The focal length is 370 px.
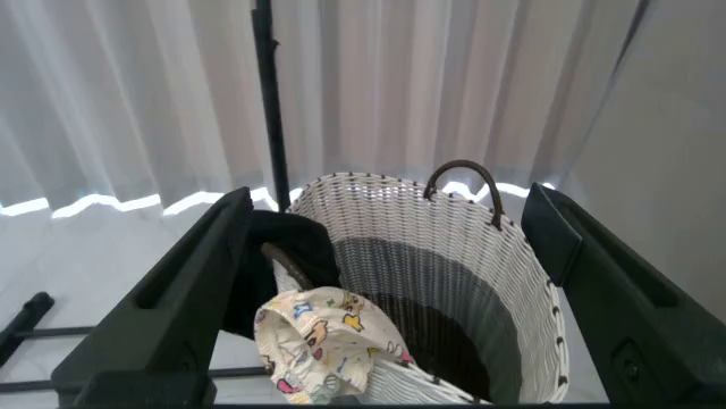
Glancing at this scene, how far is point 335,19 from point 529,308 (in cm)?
100.9

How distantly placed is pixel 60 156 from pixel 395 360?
154.3cm

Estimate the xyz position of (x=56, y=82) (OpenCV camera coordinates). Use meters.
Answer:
(-1.040, -0.414, 1.233)

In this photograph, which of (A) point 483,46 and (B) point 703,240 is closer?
(B) point 703,240

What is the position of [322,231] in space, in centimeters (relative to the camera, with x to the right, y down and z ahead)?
(-5.8, 4.0, 54.9)

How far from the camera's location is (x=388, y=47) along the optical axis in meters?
1.211

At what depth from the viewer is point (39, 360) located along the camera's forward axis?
2.721 feet

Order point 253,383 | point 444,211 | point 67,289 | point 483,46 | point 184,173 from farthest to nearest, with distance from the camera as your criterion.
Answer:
point 184,173 > point 483,46 > point 67,289 > point 253,383 > point 444,211

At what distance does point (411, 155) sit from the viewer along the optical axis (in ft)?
4.820

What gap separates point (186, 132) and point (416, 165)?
2.934 ft

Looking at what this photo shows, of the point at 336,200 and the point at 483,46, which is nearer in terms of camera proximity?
the point at 336,200

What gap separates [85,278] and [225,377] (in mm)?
569

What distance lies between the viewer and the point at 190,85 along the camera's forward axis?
1.262 metres

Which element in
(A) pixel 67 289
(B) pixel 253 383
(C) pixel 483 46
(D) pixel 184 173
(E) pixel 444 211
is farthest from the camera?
(D) pixel 184 173

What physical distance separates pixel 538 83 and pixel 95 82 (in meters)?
1.541

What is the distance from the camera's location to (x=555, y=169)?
1531 mm

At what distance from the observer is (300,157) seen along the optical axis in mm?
1406

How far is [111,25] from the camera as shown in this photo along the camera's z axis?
112.6 centimetres

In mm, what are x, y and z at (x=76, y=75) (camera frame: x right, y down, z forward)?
(-957, -431, 1218)

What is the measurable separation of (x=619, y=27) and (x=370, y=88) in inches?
33.69

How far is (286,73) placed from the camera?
121.2cm

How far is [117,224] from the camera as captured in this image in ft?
4.117

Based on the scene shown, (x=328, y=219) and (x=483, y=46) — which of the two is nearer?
(x=328, y=219)
